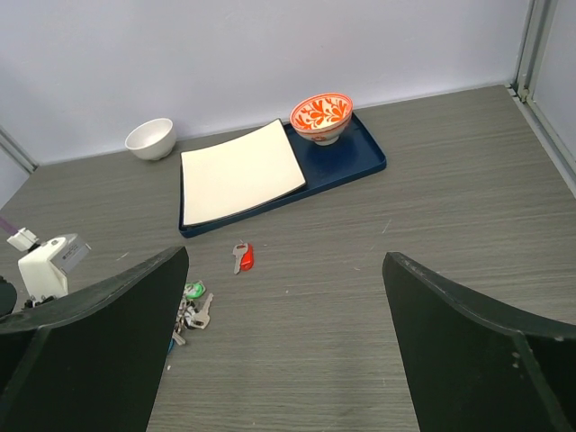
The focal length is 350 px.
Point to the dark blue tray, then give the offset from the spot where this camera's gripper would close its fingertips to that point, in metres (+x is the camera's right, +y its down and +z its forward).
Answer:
[369, 162], offset (0.135, -0.106, 0.433)

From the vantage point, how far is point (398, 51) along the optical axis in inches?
25.47

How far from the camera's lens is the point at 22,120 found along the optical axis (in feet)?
2.813

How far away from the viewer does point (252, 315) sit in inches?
17.70

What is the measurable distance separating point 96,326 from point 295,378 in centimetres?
34.2

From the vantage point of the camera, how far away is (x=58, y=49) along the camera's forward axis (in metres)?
0.713

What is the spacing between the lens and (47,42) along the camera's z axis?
0.706m

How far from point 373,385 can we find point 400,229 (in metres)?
0.208

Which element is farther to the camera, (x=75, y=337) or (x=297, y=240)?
(x=297, y=240)

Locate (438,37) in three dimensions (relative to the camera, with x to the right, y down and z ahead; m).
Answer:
(0.266, -0.317, 0.621)

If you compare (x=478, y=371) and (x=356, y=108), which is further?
(x=356, y=108)

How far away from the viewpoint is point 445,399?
0.298 feet

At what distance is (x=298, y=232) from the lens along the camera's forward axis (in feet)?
1.716

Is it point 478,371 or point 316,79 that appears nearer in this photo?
point 478,371

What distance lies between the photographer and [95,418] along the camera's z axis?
0.272ft

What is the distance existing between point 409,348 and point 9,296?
0.290 meters

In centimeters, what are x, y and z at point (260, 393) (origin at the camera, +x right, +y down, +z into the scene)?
(-3.1, 19.4, 38.2)

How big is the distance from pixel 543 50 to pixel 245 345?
0.651 m
